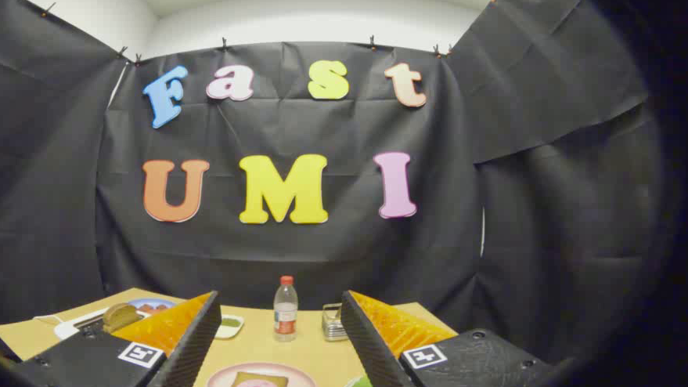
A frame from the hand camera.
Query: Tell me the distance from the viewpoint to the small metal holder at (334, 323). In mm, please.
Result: 596 millimetres.
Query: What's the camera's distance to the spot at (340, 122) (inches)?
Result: 40.5 inches.
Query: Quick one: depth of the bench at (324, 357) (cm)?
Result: 48.3 centimetres.
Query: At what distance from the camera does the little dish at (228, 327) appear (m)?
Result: 0.558 metres.
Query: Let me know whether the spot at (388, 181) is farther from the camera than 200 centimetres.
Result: No.
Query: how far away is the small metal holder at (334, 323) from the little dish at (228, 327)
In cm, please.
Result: 29.5 centimetres.
